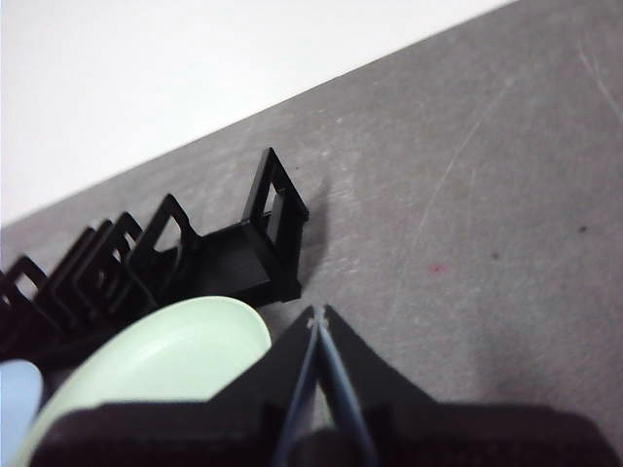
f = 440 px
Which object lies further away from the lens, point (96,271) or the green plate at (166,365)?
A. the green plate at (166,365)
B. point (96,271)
B.
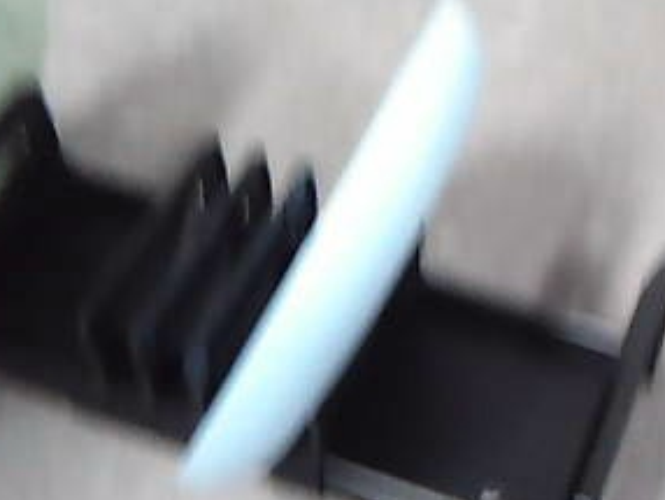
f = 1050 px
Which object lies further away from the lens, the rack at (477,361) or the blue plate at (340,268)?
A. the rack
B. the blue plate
A.
